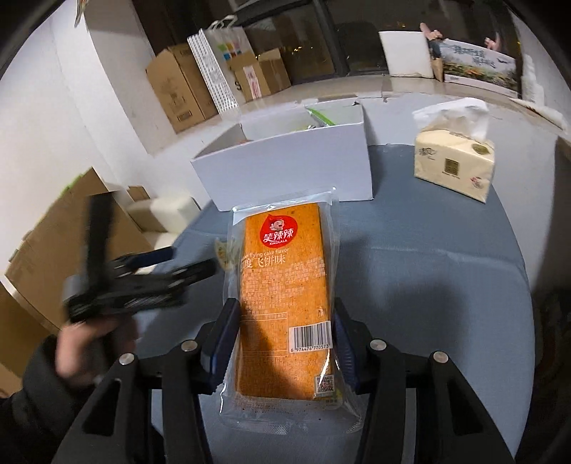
<question>Tell me the distance from the viewpoint to the surface at (321, 127). Answer in centimeters. A rough figure will do. Format: JSON</question>
<answer>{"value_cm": 24}</answer>
<question>Where along the depth axis is the orange snack packet at (285, 303), counting from the camera? Answer in centimeters. A rough figure will do. Format: JSON</question>
<answer>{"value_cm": 12}</answer>
<question>I'm checking: the white box at (285, 161) further than 65 centimetres from the camera? Format: JSON</question>
<answer>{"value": false}</answer>
<question>Estimate the distance between the camera and the counter at (428, 286). Answer in centimeters. A rough figure will do. Format: JSON</question>
<answer>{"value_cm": 19}</answer>
